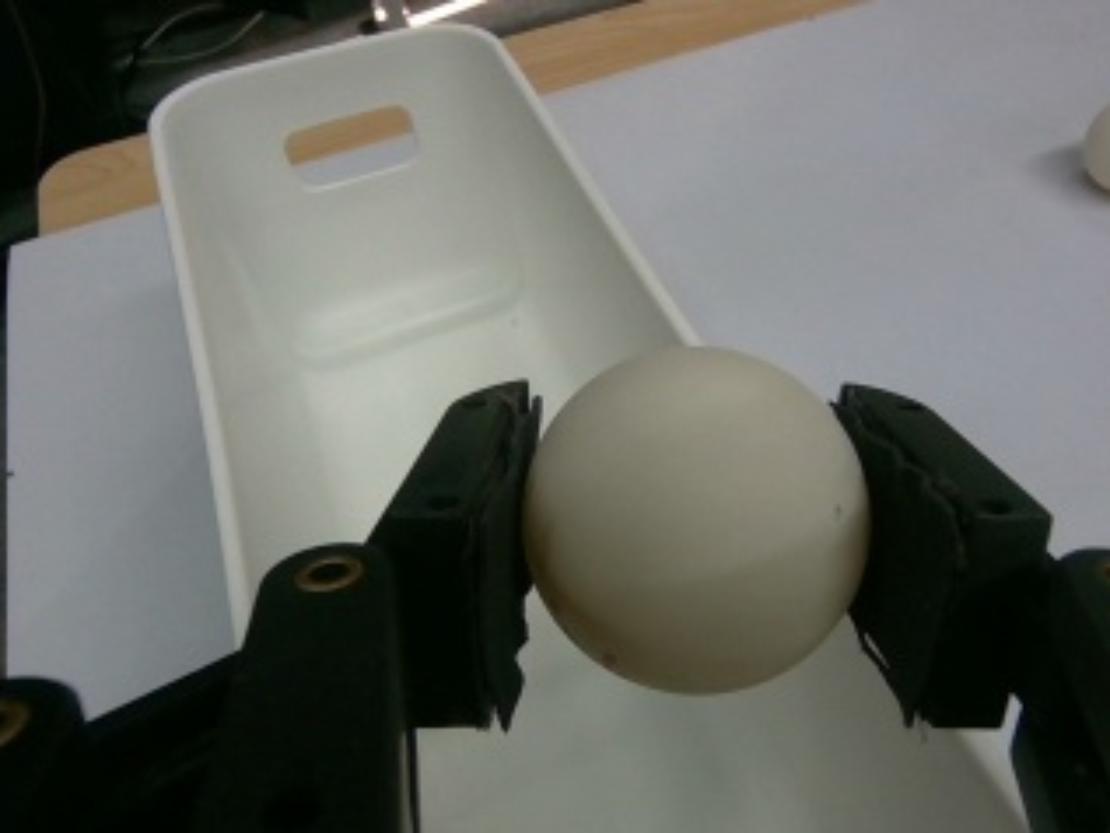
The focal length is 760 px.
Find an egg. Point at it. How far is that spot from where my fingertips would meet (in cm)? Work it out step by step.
Where the fingertips would meet: at (677, 471), depth ≈ 11.4 cm
Egg: at (698, 502), depth ≈ 8.0 cm
Ahead = object depth − fingertip depth = 8.0 − 11.4 = -3.4 cm
Right of the fingertips ≈ -0.1 cm
Down from the fingertips ≈ 0.1 cm
Straight-line distance = √(ahead² + right² + down²) = √((-3.4)² + (-0.1)² + 0.1²) = 3.4 cm
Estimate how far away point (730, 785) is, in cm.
18.9
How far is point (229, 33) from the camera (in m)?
1.661
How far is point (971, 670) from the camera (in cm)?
7.7
